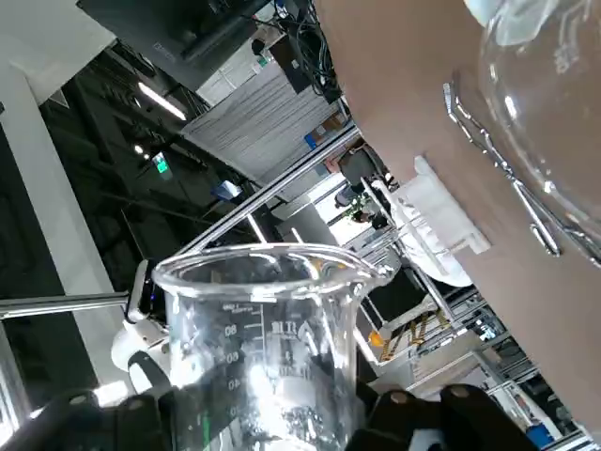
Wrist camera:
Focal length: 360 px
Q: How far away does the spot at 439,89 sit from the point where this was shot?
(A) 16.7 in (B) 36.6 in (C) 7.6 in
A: A
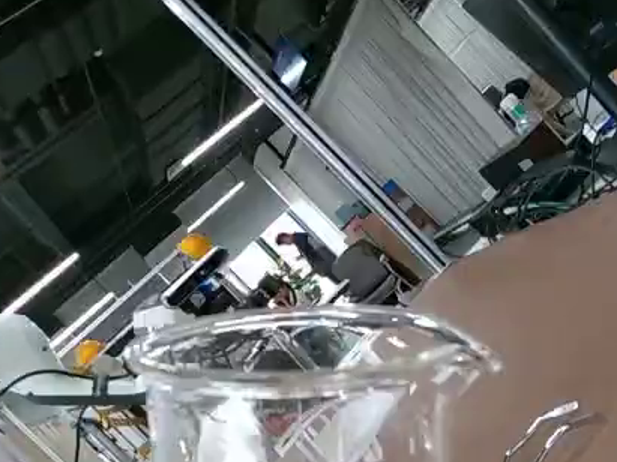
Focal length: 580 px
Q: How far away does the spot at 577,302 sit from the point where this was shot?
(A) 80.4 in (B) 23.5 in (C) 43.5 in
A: B
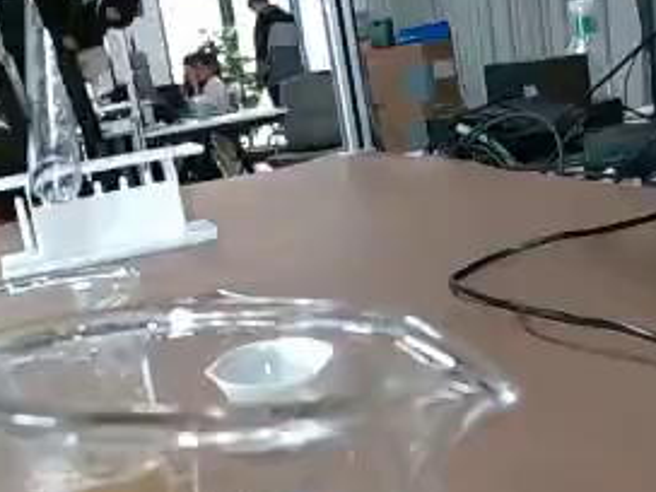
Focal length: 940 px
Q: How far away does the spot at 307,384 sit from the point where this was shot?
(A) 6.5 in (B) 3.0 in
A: A
